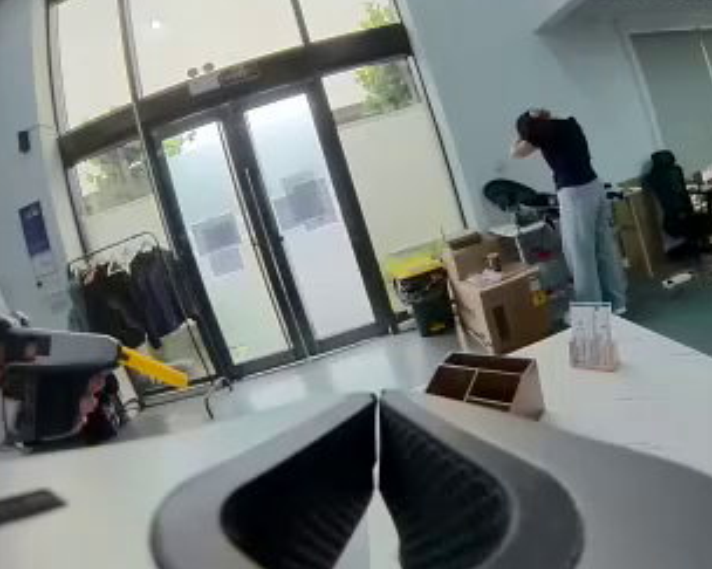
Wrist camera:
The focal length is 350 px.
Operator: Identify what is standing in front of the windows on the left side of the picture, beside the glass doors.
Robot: It is a clothes rack with dark garments hanging on it.
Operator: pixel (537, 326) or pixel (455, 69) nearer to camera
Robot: pixel (537, 326)
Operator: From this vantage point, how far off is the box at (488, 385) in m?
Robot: 0.65
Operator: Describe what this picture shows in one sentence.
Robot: A gripper's jaws point across a white table in a bright room with glass double doors, a clothes rack, boxes and a person standing with their hands raised to their head.
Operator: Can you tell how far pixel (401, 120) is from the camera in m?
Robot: 3.00
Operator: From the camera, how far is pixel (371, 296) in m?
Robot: 3.25
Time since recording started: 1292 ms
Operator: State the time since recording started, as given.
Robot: 1292 ms
